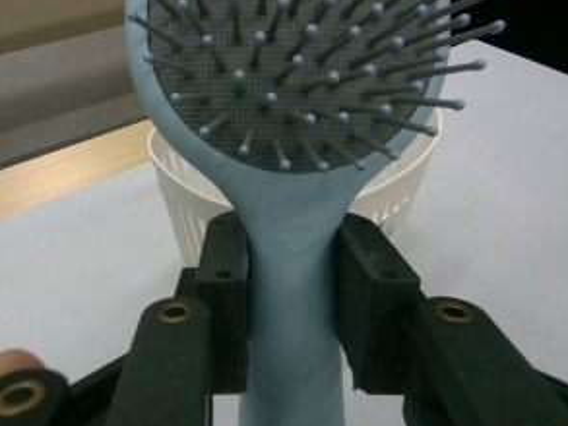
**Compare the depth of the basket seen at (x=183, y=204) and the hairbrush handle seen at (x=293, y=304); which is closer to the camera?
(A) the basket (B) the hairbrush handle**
(B) the hairbrush handle

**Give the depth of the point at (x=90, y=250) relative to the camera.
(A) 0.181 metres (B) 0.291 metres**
(B) 0.291 metres

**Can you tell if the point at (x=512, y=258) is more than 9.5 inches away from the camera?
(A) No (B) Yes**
(B) Yes

